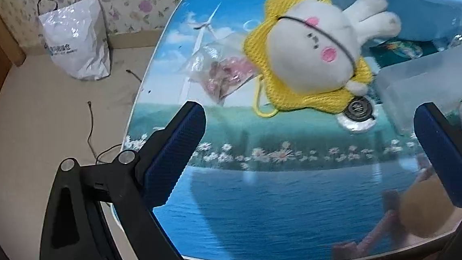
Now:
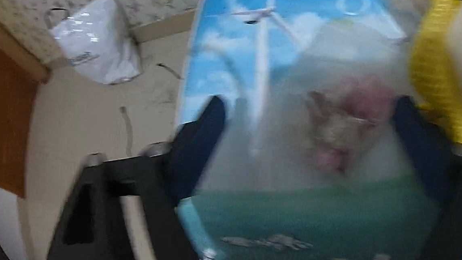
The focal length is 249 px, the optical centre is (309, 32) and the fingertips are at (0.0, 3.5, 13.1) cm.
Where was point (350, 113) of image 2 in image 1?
[228, 72]
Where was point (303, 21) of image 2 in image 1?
[222, 31]
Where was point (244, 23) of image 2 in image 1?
[192, 29]
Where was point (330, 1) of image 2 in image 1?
[241, 23]
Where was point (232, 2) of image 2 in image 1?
[188, 17]
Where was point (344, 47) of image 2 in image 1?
[237, 43]
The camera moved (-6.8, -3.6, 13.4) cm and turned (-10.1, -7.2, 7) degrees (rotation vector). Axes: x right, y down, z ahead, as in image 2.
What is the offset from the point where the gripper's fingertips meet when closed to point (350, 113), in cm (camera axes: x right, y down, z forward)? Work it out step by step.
In image 1: (228, 72)
Lens distortion: small
Without the rotation = (228, 72) rotated by (10.1, 7.2, -7) degrees = (265, 35)
Parallax in x = 265 - 350 = -85 px
Pixels from centre = 265 - 309 = -44 px
Depth = (focal length * move right - pixels from centre * move ahead) / parallax = (249 * (-6.8) - (-44) * 13.4) / (-85) = (-1693.2 - (-589.6)) / (-85) = -1103.6 / (-85) = 13.0 cm
Right of the camera ~ 2.2 cm
Down from the camera ~ 4.4 cm
From the fingertips = (right, down, depth) - fingertips = (2.2, 4.4, 13.0) - (0.0, 3.5, 13.1) = (2.2, 0.9, -0.1) cm
Between the fingers? maybe
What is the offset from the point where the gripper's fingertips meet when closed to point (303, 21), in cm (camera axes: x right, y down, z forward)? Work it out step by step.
In image 1: (222, 31)
Lens distortion: too large to triangulate
Depth ~ 17.0 cm
Right of the camera = (x - centre x) * depth / focal length = (303 - 309) * 17.0 / 249 = -0.4 cm
Down from the camera = (y - centre y) * depth / focal length = (21 - 32) * 17.0 / 249 = -0.8 cm
From the fingertips = (right, down, depth) - fingertips = (-0.4, -0.8, 17.0) - (0.0, 3.5, 13.1) = (-0.4, -4.3, 3.9) cm
Between the fingers? no
